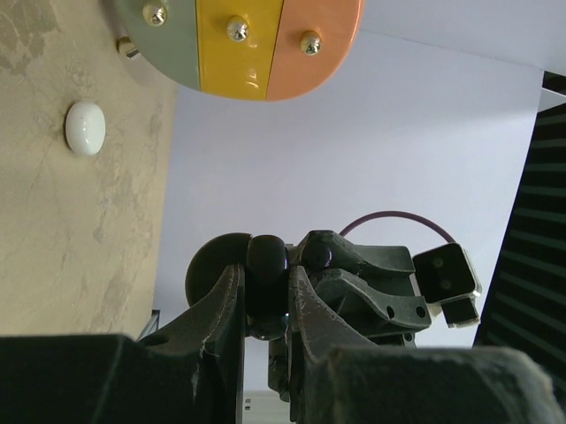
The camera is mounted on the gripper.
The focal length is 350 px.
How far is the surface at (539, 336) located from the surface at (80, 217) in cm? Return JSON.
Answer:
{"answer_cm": 282.8}
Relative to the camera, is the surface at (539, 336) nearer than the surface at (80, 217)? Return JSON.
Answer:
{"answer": false}
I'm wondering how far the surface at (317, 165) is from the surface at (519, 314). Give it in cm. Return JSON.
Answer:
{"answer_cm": 243.9}
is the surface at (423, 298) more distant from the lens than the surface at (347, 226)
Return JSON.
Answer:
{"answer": false}
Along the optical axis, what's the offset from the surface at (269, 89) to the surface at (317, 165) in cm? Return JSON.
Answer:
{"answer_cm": 40.9}
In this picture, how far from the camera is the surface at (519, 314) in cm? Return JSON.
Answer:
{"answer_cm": 245.7}
